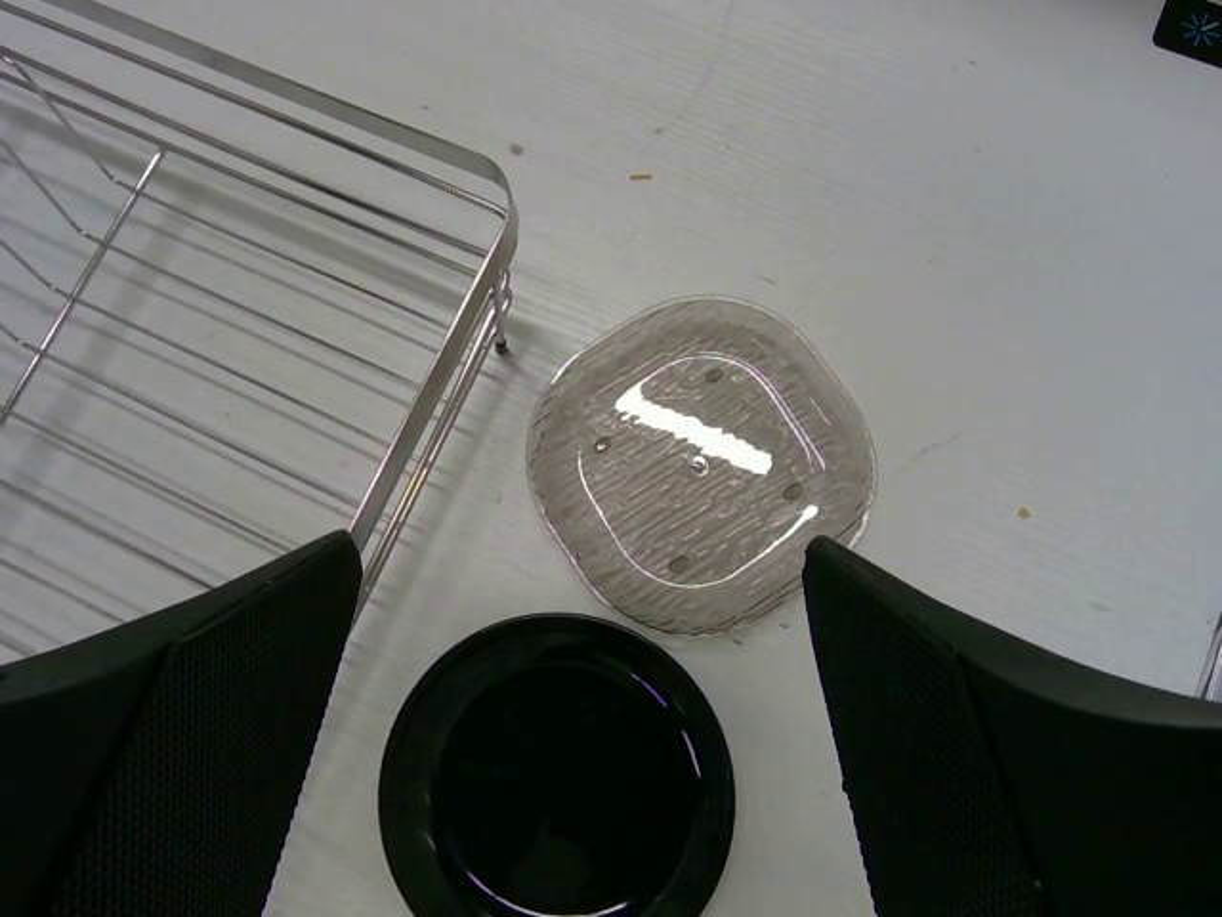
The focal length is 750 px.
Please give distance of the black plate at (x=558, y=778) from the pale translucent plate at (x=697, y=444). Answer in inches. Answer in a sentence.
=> The Euclidean distance from the black plate at (x=558, y=778) to the pale translucent plate at (x=697, y=444) measures 6.3 in.
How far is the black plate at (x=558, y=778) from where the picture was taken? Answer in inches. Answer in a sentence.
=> In camera coordinates, the black plate at (x=558, y=778) has a depth of 12.6 in.
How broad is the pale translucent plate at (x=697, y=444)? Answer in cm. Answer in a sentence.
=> The real-world width of the pale translucent plate at (x=697, y=444) is close to 15.0 cm.
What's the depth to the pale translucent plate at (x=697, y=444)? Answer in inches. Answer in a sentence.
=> The pale translucent plate at (x=697, y=444) sits 13.9 in from the camera.
